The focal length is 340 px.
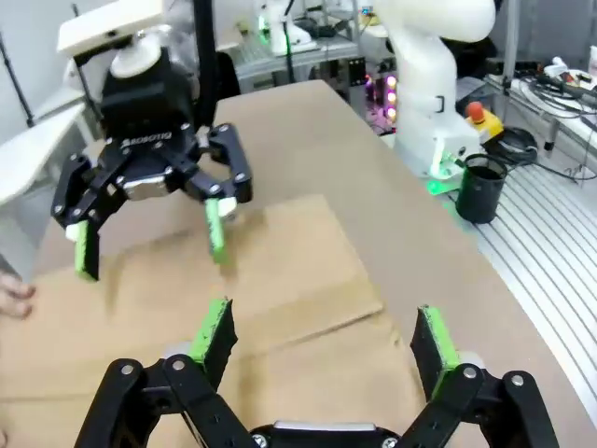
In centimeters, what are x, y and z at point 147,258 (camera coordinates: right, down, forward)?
(-11.6, 2.2, 24.2)

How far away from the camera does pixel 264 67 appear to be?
4.566 ft

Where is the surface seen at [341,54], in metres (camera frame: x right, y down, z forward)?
(0.197, -0.802, 1.411)

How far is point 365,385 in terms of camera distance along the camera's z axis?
0.15 meters

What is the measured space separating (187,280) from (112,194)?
0.276ft

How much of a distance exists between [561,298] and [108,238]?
0.68 metres

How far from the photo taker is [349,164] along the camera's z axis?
0.47m

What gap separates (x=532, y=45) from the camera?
2.04 m

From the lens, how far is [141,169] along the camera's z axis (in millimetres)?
221

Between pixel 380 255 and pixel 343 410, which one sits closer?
pixel 343 410

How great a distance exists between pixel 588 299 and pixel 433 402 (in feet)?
1.70

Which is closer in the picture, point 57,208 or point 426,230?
point 57,208

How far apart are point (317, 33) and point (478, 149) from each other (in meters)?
1.24

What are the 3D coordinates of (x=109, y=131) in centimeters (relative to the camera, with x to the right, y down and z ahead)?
(-14.2, -7.3, 21.9)

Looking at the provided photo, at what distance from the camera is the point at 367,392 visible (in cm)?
15.3

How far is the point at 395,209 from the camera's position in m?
0.40

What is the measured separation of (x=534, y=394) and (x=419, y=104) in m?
0.56

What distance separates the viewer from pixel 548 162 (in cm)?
64.6

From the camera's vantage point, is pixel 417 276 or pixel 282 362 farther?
pixel 417 276

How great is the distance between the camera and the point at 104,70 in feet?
0.67

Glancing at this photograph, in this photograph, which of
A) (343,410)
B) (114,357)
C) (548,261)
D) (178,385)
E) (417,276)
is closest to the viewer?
(178,385)

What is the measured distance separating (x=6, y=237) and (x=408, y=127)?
182.9 centimetres

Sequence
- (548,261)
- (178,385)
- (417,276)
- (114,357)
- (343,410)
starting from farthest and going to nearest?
(548,261), (417,276), (114,357), (343,410), (178,385)
